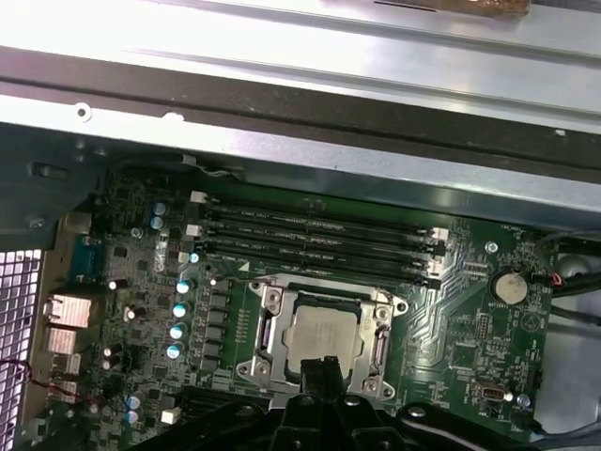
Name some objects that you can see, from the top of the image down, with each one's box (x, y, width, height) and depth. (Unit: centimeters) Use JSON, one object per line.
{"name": "green motherboard", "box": [70, 171, 482, 279], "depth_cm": 23.7}
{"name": "cylindrical capacitor", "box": [152, 202, 15, 14], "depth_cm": 23.3}
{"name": "black RAM slot", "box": [208, 206, 201, 38], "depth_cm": 23.8}
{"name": "cylindrical capacitor", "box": [149, 216, 15, 14], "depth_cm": 23.2}
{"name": "black RAM slot", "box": [208, 220, 228, 34], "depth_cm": 23.8}
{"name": "black RAM slot", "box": [208, 236, 219, 35], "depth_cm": 23.8}
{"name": "cylindrical capacitor", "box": [108, 279, 21, 11], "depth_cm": 23.4}
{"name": "cylindrical capacitor", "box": [176, 279, 20, 15], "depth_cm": 23.2}
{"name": "cylindrical capacitor", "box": [173, 303, 17, 16], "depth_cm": 23.2}
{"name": "black cable", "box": [550, 305, 51, 22], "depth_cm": 25.4}
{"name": "cylindrical capacitor", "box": [127, 306, 19, 14], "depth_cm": 22.9}
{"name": "cylindrical capacitor", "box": [169, 322, 17, 18], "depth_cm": 23.2}
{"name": "cylindrical capacitor", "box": [166, 342, 18, 18], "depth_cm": 23.2}
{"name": "cylindrical capacitor", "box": [102, 343, 21, 15], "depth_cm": 23.5}
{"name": "cylindrical capacitor", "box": [101, 355, 20, 15], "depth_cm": 23.1}
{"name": "red wire", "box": [0, 359, 100, 44], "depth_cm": 20.4}
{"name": "cylindrical capacitor", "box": [126, 391, 20, 19], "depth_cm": 23.2}
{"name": "cylindrical capacitor", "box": [125, 411, 15, 14], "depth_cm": 23.2}

